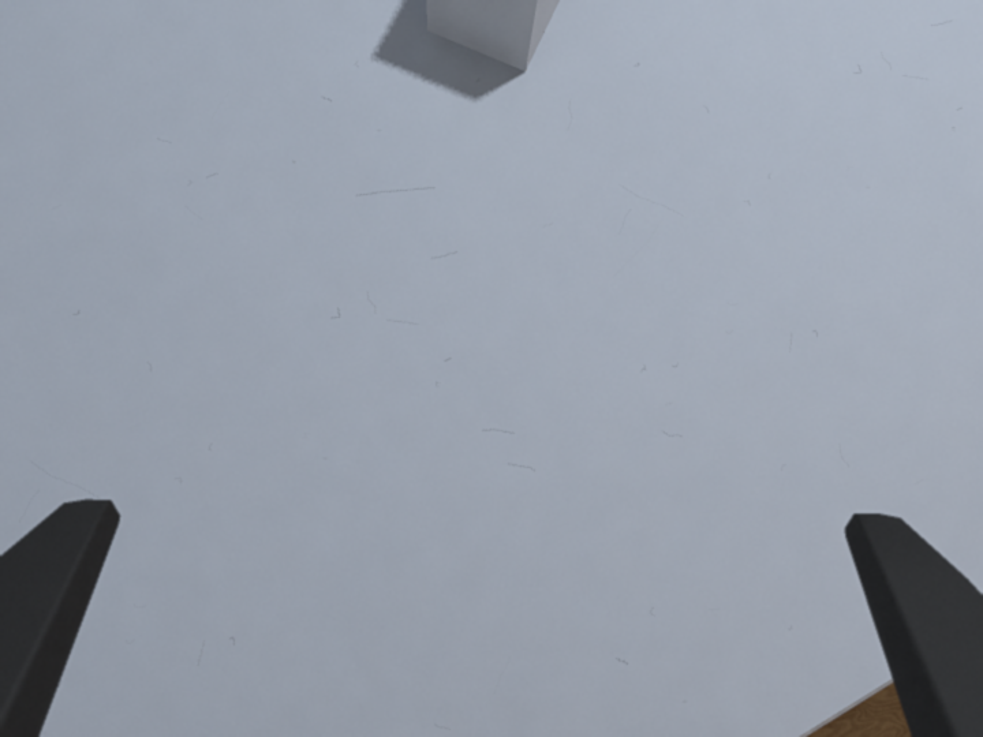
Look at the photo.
### tool tip to the point at (646, 702), distance please
Around 18.8 centimeters, I'd say.

### Could you say whether the point at (331, 42) or the point at (186, 232) is closer to the end effector tips?
Pretty sure it's the point at (186, 232).

